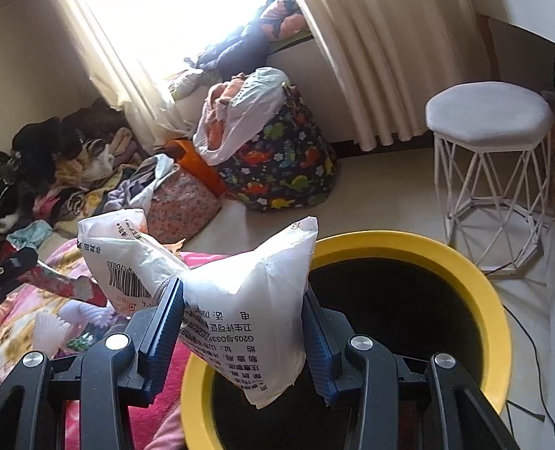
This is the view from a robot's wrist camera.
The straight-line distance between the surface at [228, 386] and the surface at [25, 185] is 6 ft.
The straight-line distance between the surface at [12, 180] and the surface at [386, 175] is 7 ft.
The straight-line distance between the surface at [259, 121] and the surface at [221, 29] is 4 ft.
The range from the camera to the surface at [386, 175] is 4 ft.
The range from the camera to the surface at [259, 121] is 3 ft.
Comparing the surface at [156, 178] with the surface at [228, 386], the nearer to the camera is the surface at [228, 386].
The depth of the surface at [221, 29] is 5 ft.
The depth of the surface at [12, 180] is 4 ft.
